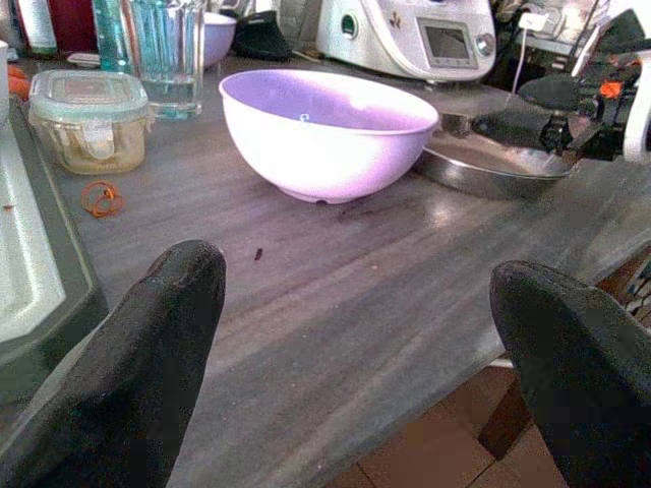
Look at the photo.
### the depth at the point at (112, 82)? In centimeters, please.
29.6

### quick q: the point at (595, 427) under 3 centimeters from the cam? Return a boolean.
False

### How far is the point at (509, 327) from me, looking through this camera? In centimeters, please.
9.4

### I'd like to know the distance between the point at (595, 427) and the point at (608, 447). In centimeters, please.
0.3

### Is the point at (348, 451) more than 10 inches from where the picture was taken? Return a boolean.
False

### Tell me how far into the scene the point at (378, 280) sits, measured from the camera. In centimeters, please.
22.7

